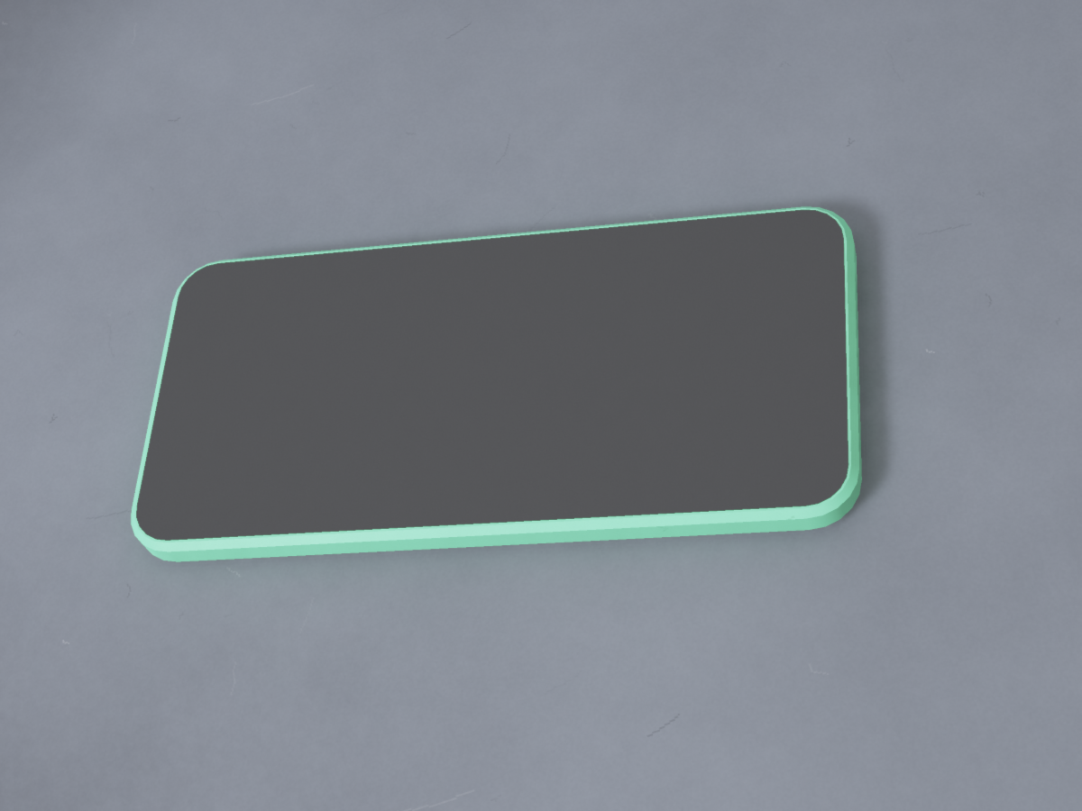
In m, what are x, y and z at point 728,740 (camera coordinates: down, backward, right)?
(0.065, -0.362, 0.036)

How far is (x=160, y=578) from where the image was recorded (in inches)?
16.25

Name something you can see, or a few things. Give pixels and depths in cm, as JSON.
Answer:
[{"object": "phone", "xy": [509, 391], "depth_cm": 40.6}]

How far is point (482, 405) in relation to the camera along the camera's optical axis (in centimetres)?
40.6

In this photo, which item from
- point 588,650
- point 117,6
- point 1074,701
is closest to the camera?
point 1074,701

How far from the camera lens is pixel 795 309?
39.9 cm

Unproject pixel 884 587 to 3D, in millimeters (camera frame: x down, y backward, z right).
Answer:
(36, -370, 68)

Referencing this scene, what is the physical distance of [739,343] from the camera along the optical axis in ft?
1.304

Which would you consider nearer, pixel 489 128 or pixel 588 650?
pixel 588 650

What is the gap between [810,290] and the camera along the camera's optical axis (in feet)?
1.313

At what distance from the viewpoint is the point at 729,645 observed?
37.2cm

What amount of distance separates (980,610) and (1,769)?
0.680 ft

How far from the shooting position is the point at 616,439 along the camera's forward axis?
39.3 cm

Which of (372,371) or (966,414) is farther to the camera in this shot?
(372,371)

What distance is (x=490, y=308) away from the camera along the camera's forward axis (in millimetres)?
418

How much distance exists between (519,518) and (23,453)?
12.9cm

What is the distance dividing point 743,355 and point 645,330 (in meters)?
0.023

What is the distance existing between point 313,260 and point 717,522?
0.122 m
